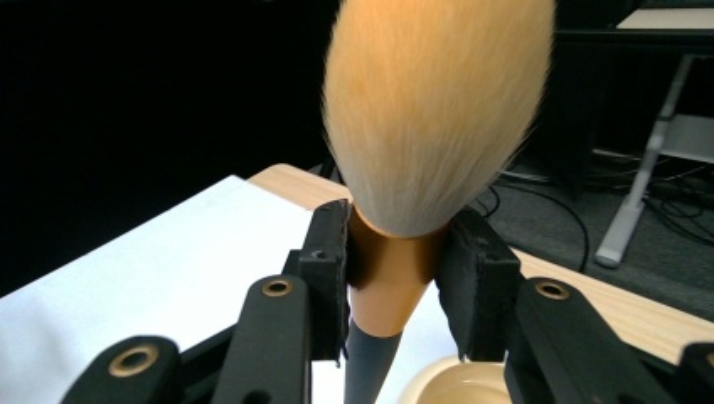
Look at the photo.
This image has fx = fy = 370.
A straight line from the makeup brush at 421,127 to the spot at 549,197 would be one hundred sixty-nine centimetres long.
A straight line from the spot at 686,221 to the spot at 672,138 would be thirty-three centimetres long.
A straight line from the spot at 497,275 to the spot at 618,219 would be one hundred fifty-eight centimetres long.
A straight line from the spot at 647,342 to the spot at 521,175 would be one hundred forty-four centimetres long.
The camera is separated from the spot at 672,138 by one hundred twenty-three centimetres.
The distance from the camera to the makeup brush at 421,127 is six centimetres.
